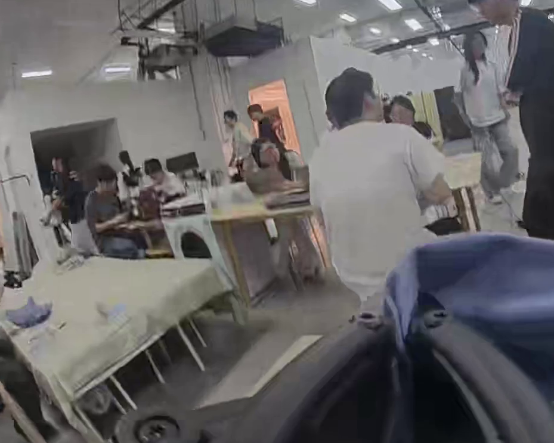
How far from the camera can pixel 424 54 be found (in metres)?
6.522

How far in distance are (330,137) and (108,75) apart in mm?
6890

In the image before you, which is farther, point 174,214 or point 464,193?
point 174,214

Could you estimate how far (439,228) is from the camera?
1.376 m

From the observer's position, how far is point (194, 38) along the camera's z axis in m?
6.427

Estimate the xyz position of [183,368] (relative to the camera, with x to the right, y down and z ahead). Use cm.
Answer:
(-61.5, 89.5, 199.3)

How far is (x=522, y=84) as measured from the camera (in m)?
1.028

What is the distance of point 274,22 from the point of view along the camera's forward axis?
264.30 inches

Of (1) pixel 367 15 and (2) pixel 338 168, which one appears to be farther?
(1) pixel 367 15

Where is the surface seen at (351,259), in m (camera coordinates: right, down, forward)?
(0.269, 0.142, 1.245)

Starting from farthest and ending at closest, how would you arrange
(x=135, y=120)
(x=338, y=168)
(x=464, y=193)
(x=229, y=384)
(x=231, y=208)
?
(x=135, y=120)
(x=231, y=208)
(x=229, y=384)
(x=464, y=193)
(x=338, y=168)

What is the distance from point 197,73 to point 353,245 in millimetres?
7206

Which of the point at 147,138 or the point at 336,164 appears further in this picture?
the point at 147,138

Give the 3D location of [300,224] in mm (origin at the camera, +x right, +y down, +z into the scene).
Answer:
(186, 23, 2716)

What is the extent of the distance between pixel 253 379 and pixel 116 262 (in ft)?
4.950

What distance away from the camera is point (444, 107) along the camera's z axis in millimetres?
6383

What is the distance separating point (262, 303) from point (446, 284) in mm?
2527

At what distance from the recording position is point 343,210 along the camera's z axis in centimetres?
120.6

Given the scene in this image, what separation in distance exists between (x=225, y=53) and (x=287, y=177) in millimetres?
5182

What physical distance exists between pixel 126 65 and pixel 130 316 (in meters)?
6.772

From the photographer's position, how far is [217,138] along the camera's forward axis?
294.28 inches

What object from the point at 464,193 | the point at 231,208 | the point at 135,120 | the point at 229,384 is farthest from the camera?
the point at 135,120

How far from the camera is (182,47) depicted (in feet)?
22.002
